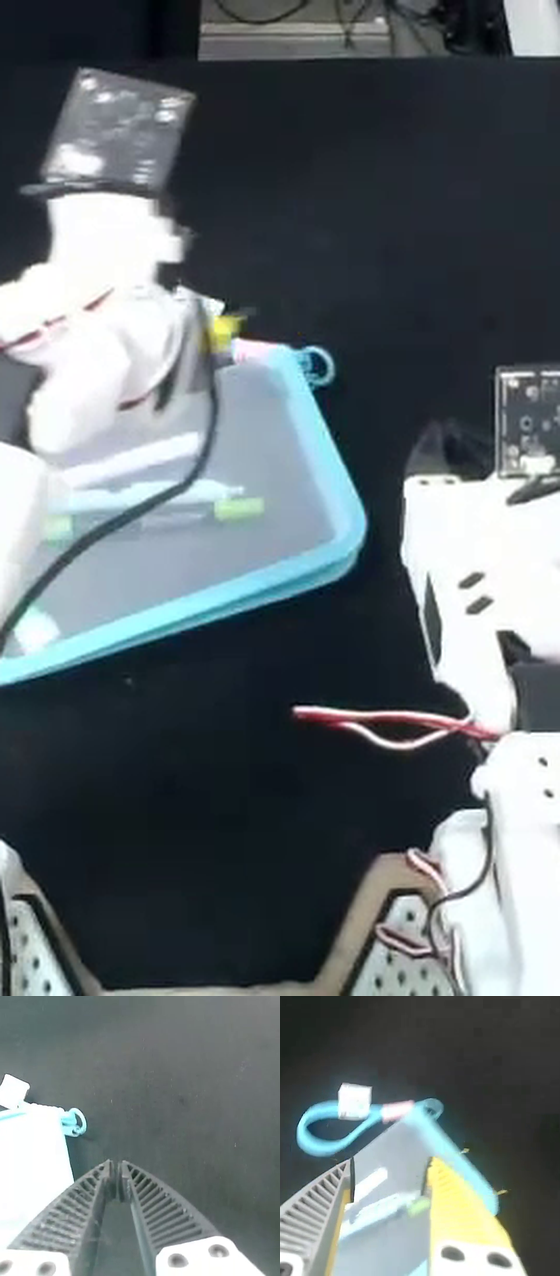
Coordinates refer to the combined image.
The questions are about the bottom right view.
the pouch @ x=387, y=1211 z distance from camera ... 10.3 in
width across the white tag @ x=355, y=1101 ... 1.4 in
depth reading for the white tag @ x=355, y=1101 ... 11.7 in
